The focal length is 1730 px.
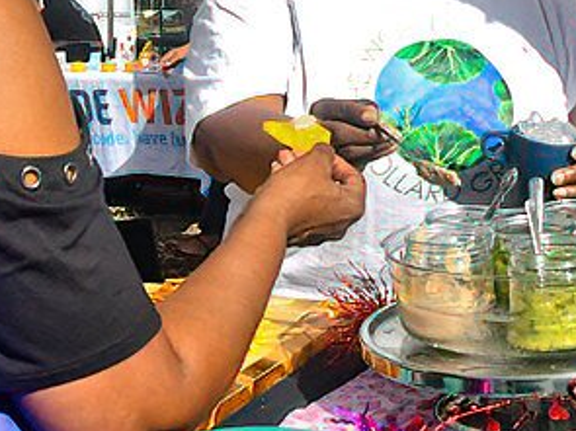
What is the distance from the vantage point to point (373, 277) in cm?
274

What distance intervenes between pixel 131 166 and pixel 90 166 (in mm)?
6624

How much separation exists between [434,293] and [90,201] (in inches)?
35.2

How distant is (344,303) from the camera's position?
8.29ft

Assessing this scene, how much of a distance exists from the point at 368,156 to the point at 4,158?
90 centimetres

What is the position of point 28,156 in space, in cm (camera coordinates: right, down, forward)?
(-16, -4, 110)

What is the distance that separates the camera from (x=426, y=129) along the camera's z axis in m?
2.12

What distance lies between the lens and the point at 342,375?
7.96 feet

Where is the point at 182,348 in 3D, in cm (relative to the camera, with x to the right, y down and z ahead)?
(-7, 9, 120)

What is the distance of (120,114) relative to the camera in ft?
25.2

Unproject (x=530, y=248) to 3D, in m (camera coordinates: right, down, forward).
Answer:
(0.27, 0.04, 1.90)

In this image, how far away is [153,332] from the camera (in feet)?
3.83

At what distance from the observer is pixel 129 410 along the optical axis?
1164mm

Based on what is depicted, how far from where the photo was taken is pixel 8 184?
3.57 feet

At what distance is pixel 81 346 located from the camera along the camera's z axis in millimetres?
1126
